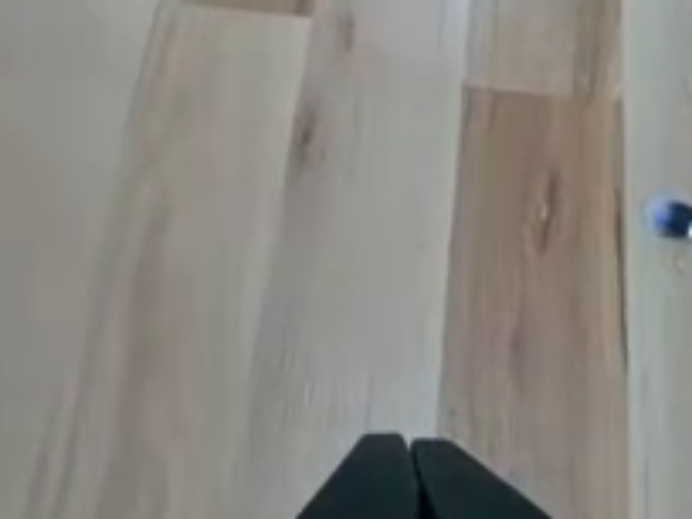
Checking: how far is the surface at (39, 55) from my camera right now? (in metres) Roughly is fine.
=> Approximately 0.31 m
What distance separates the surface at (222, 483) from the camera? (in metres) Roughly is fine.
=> Approximately 0.24 m
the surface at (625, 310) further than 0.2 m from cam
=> Yep
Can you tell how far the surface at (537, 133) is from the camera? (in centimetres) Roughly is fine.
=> Approximately 30 cm
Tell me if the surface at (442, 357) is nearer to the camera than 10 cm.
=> Nope
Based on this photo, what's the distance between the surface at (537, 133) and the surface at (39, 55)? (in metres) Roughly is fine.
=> Approximately 0.14 m
